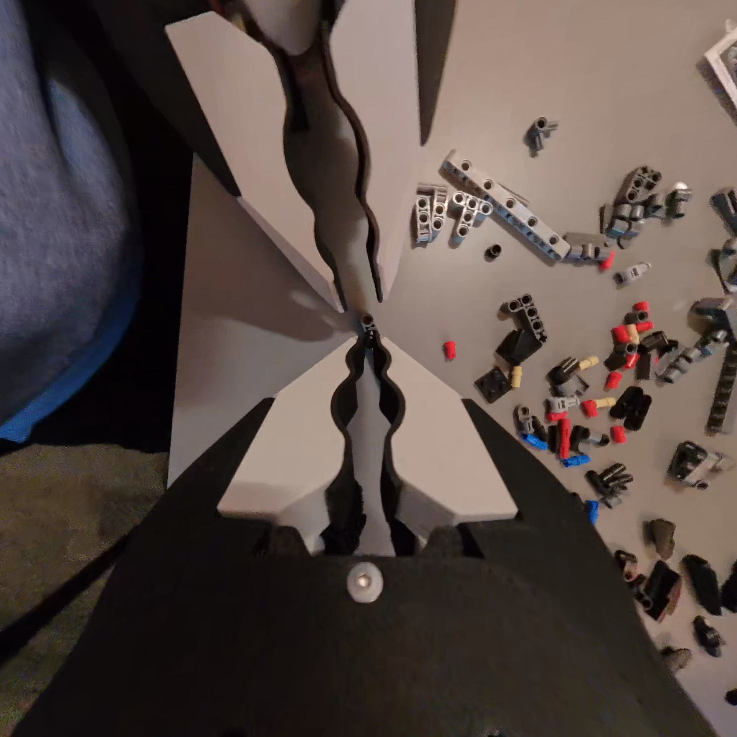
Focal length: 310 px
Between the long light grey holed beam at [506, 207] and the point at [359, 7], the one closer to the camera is the point at [359, 7].
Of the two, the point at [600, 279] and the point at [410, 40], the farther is the point at [600, 279].
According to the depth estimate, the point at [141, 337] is 0.263 m from the camera.
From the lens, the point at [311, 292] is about 0.174 m away.
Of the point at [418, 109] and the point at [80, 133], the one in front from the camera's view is the point at [418, 109].
